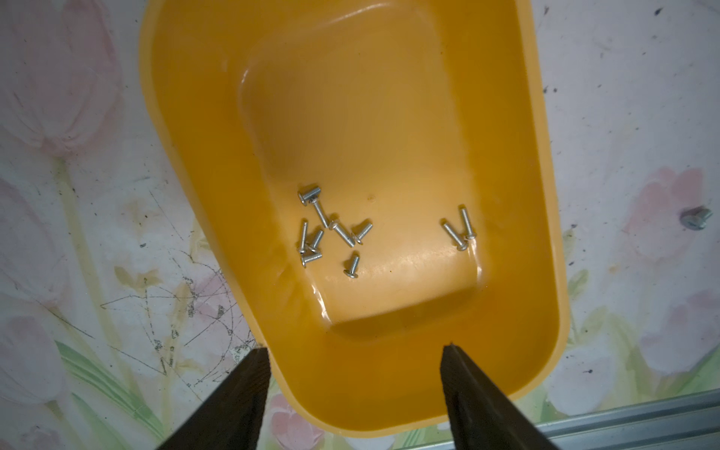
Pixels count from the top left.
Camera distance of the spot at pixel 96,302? 211 millimetres
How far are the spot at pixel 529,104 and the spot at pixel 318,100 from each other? 118 millimetres
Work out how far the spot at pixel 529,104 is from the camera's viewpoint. 108 millimetres
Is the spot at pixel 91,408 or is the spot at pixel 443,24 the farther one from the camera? the spot at pixel 91,408
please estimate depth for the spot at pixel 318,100 165 millimetres
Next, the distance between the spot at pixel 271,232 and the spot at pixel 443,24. 163 millimetres
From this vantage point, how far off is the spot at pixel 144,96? 109 millimetres
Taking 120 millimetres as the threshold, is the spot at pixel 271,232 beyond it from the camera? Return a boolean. true
